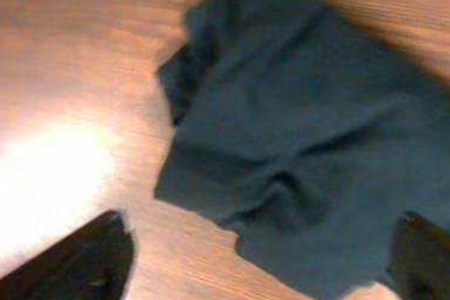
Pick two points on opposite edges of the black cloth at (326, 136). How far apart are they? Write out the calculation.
Physical size ≈ 15.4 cm
Opposite edges: (245, 257), (388, 47)
Size in the image = sqrt((388 - 245)^2 + (257 - 47)^2) = 254 px
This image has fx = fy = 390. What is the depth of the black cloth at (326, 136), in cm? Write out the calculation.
Depth = focal length * physical size / size in the image = 390 * 15.4 / 254 = 23.6 cm
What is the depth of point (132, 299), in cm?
31.0
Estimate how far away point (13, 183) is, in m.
0.329
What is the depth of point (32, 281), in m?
0.061
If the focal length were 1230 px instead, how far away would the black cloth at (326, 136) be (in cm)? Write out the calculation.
Depth = focal length * physical size / size in the image = 1230 * 15.4 / 254 = 74.6 cm
